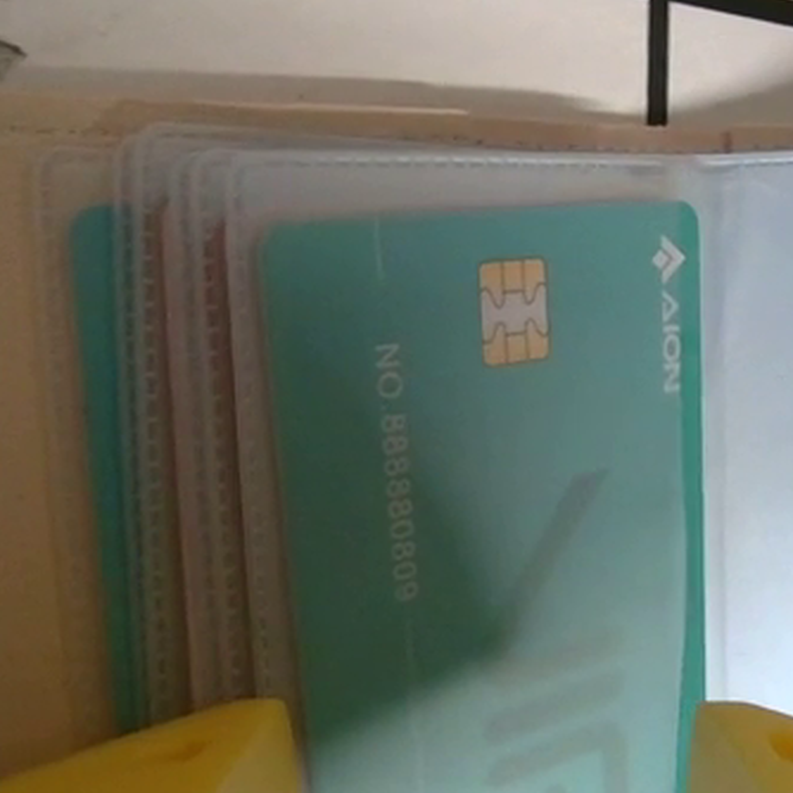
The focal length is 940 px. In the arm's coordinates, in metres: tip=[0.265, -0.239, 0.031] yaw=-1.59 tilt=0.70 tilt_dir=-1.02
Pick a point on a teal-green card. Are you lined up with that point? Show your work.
Teal-green card: at (483, 518)
Going straight down, the gripper lands at: (433, 706)
Error right in the picture: about 0.006 m
Error up in the picture: about 0.020 m
Picture right, in the arm's axes = (cos(yaw), sin(yaw)) = (cos(-1.59), sin(-1.59)) = (-0.019, -1.000)
Picture up, in the arm's axes = (-sin(yaw), cos(yaw)) = (1.000, -0.019)
Move = error right * picture right + error up * picture up = 0.006 * (-0.019, -1.000) + 0.020 * (1.000, -0.019) = (0.020, -0.006) m
New position = tip + move = (0.265, -0.239) + (0.020, -0.006) = (0.285, -0.245) m
Distance to move = sqrt(0.020^2 + (-0.006)^2) = 0.021 m
Lined up (within 0.02 m)? 0.021 >= 0.02, so no
